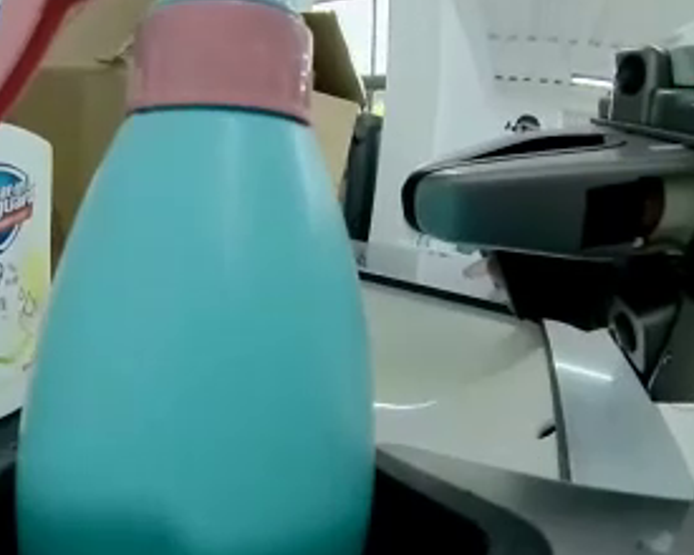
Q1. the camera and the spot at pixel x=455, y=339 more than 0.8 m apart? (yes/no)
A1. no

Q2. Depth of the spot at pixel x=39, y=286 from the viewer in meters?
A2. about 0.146 m

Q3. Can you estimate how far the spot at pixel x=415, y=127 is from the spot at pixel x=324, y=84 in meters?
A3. about 1.088 m

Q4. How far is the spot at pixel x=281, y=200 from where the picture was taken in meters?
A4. about 0.059 m

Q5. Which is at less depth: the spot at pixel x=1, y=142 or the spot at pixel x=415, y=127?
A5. the spot at pixel x=1, y=142

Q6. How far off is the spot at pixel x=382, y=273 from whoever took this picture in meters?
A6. about 0.610 m

